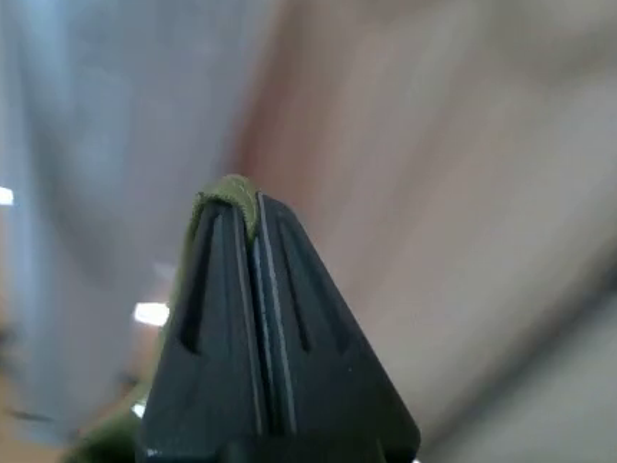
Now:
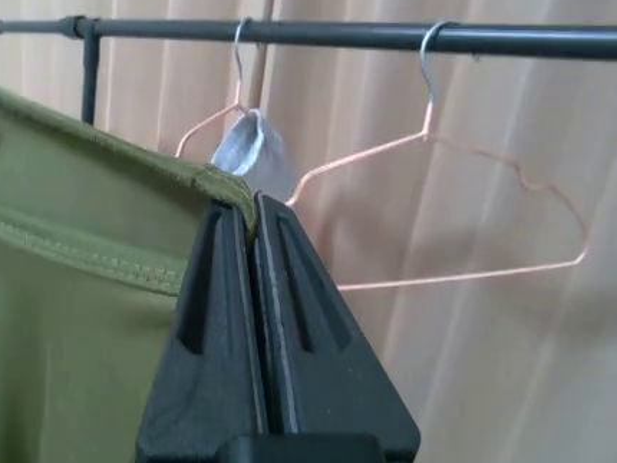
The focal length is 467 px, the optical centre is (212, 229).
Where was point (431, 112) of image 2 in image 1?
out of view
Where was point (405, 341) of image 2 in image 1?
[396, 86]
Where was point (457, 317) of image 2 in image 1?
[462, 56]
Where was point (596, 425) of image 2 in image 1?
[570, 173]
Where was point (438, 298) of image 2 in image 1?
[447, 33]
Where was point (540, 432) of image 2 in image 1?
[512, 182]
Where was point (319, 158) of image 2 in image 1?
out of view
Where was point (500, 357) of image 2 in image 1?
[496, 103]
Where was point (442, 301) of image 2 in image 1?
[451, 36]
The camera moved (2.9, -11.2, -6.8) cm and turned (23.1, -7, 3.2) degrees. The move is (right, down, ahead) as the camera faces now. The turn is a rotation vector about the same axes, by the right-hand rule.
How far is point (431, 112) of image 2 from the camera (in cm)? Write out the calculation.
In image 1: out of view, so can't triangulate
Estimated depth ≈ 54.0 cm
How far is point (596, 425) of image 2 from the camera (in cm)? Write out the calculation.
In image 1: (570, 173)
Lens distortion: small
Without the rotation = (570, 173) rotated by (-23.1, 7, -3.2) degrees = (683, 345)
Disparity in x = 683 − 596 = 87 px
Pixels from centre = 683 − 212 = 471 px
Depth = (focal length × move right − pixels from centre × move ahead) / disparity = (467 × 2.9 − 471 × (-6.8)) / 87 = (1354.3 − (-3202.8)) / 87 = 4557.1 / 87 = 52.4 cm
